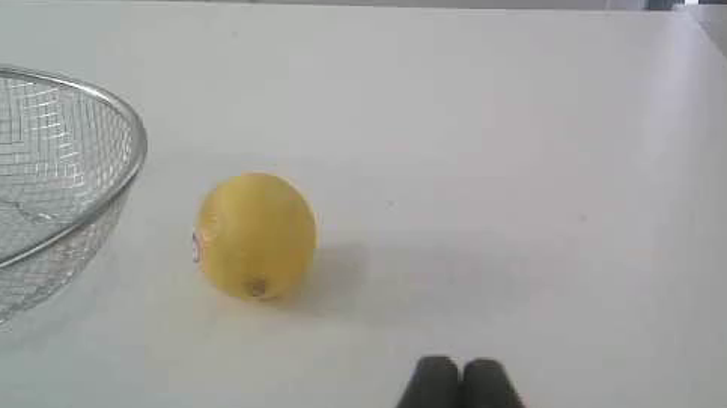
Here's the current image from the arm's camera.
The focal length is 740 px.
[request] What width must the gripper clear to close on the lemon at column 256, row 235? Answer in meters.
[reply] About 0.056 meters.
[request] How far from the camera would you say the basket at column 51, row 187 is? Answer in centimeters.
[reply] Roughly 42.3 centimeters.
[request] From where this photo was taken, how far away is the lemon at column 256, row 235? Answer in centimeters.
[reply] Looks like 33.7 centimeters.
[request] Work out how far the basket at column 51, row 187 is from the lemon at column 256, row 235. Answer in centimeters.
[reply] Roughly 16.5 centimeters in a straight line.
